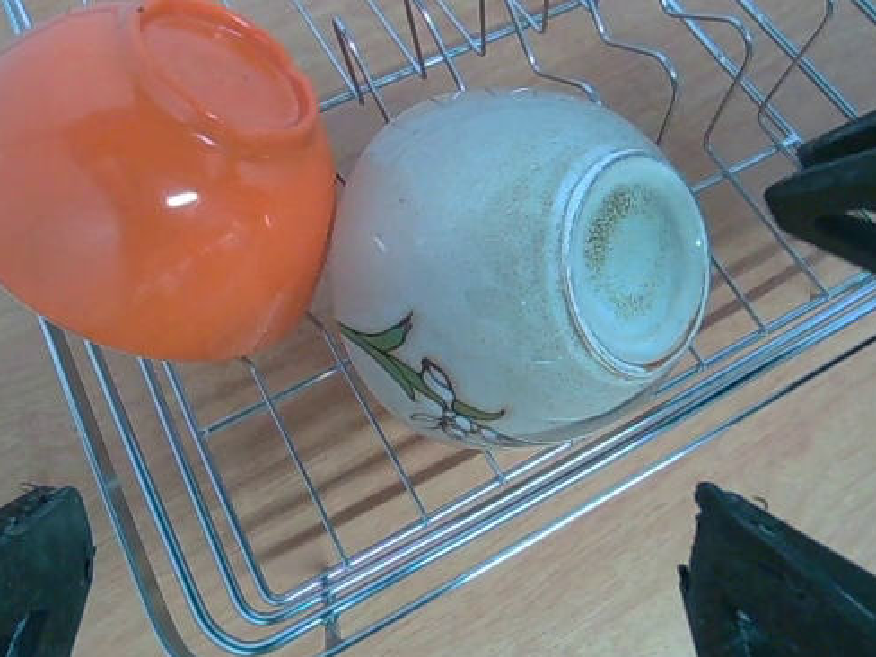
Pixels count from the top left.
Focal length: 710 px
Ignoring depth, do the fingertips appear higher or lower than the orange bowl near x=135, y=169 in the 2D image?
lower
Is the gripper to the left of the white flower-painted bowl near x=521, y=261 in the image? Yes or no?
yes
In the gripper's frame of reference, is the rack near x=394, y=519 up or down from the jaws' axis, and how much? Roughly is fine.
0.12m down
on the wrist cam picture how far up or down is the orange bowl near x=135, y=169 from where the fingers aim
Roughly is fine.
0.02m up
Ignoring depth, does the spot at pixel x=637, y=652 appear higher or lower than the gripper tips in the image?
lower
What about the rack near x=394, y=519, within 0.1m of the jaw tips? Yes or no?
no
